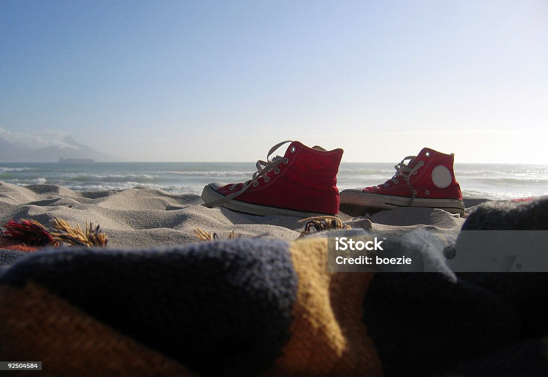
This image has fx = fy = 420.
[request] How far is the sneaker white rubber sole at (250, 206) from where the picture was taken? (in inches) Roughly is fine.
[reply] Its depth is about 31 in.
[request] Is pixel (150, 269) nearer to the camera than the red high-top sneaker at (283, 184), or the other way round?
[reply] Pixel (150, 269) is closer.
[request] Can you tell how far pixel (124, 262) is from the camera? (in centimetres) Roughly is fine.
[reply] The camera is 26 cm from pixel (124, 262).
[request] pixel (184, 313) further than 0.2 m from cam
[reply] yes
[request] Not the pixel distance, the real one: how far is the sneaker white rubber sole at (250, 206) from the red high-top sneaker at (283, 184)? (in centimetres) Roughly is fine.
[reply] I get 8 cm.
